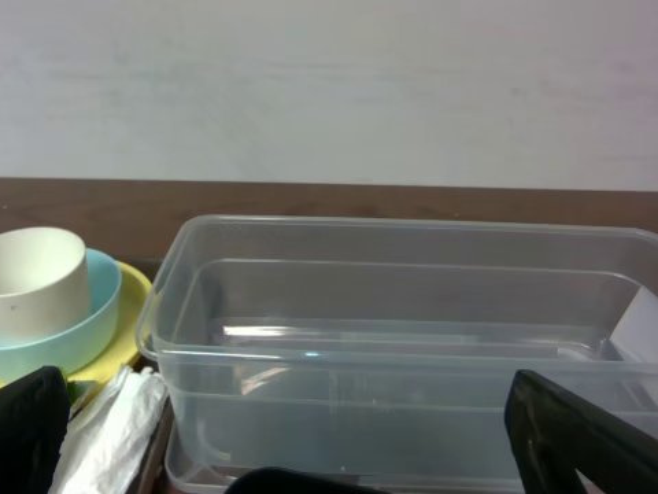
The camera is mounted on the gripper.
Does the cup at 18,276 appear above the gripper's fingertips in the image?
Yes.

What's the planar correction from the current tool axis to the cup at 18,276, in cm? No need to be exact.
The gripper should go 18 cm left and 8 cm down.

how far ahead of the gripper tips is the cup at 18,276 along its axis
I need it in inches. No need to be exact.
Estimated 8 in.

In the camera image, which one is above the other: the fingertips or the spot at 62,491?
The fingertips appear above the spot at 62,491 in the camera image.

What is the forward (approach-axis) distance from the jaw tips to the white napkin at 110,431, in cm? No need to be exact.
11 cm from the fingertips.

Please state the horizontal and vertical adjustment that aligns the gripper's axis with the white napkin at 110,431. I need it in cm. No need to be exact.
Move 10 cm left and 13 cm down.

